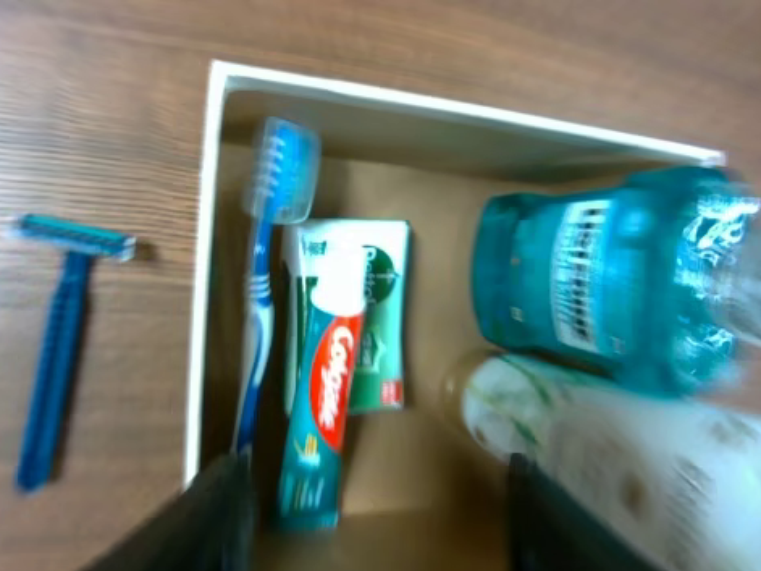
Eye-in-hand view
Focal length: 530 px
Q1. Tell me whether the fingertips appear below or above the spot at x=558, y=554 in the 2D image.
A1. Above

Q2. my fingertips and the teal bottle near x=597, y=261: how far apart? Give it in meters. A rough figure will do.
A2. About 0.13 m

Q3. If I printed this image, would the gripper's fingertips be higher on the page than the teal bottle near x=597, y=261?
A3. No

